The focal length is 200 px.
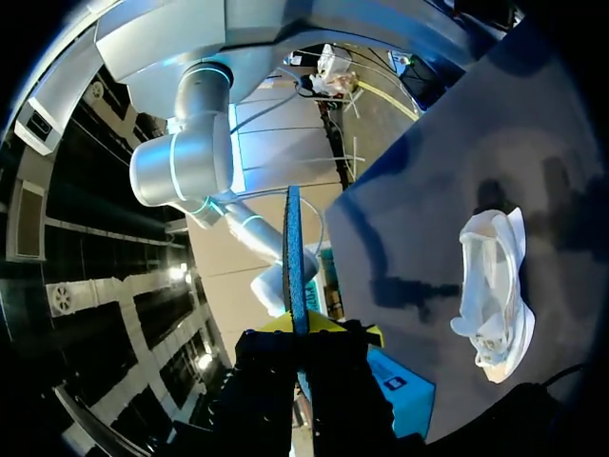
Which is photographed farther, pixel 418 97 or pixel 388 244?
pixel 418 97

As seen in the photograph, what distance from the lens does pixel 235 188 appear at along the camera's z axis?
1.79 meters

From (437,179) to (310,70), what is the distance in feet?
8.28

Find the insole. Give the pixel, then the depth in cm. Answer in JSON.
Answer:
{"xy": [293, 258], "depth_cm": 10.2}

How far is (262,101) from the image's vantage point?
213.8 cm

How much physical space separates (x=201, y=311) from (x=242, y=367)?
709.7 centimetres

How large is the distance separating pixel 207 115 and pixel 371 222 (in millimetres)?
537

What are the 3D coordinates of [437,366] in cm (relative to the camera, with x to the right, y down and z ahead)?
(34.0, 33.5, 33.9)

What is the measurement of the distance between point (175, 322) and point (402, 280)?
6.48 metres

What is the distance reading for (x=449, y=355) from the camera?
30.5 cm

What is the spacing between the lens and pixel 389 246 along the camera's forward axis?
0.54m

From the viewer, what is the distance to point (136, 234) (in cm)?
381.0

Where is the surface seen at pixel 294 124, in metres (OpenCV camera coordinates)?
(-0.105, -1.376, 2.274)

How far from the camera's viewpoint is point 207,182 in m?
0.28

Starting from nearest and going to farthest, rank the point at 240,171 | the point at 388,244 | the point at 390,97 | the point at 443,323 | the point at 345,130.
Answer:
the point at 443,323, the point at 388,244, the point at 390,97, the point at 240,171, the point at 345,130

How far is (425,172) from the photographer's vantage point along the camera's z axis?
0.35 meters

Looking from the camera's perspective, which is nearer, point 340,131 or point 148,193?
point 148,193

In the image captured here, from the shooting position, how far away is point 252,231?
54.6cm
